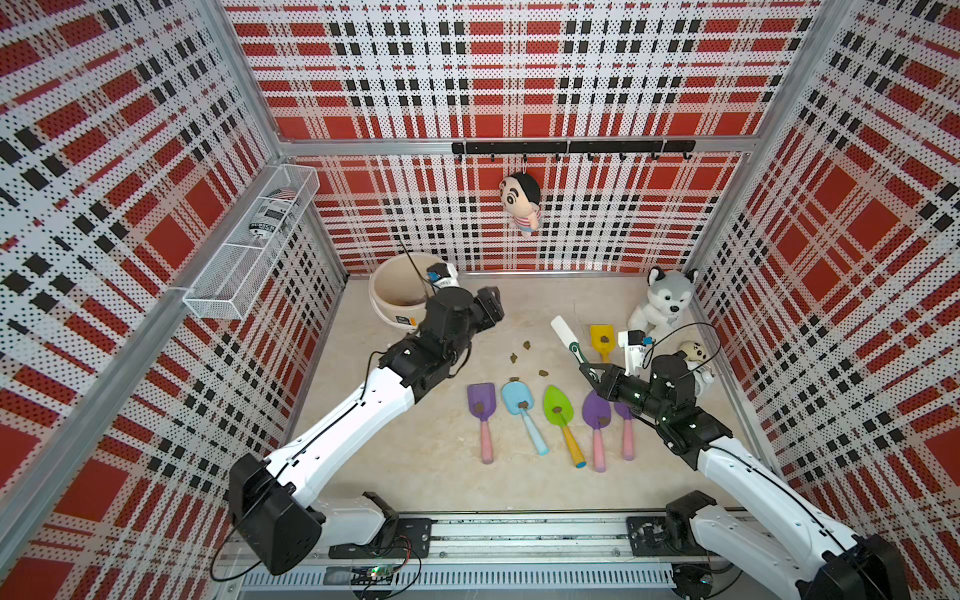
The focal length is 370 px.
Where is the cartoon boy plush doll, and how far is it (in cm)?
(520, 192), 92.0 cm
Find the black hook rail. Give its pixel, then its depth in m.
(652, 147), 0.903 m
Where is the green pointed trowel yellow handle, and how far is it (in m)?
(557, 405), 0.940 m
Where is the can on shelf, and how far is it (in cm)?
(263, 226), 76.3 cm
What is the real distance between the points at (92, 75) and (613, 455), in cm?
112.6
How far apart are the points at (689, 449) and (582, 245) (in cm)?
77.8
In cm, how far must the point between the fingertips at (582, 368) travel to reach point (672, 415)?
21.5
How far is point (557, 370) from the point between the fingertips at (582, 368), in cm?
21.9
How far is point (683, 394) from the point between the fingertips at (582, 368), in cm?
22.7
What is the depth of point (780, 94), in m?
0.827
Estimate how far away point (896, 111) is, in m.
0.617
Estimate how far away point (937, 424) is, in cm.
56.1
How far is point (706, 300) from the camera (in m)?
1.189
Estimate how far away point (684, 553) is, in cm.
71.7
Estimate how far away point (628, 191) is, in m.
1.050
